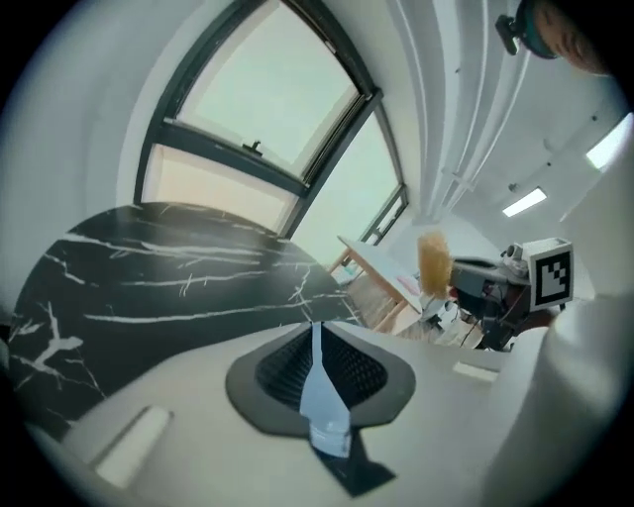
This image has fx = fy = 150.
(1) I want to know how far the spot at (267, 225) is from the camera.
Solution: Around 1046 mm.
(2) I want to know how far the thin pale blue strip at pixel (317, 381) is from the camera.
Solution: Around 209 mm.
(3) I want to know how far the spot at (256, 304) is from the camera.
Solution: Around 287 mm.
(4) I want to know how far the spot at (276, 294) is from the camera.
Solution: Around 344 mm.
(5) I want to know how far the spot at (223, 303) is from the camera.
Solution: Around 244 mm.
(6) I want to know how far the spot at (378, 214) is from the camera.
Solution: Around 2288 mm.
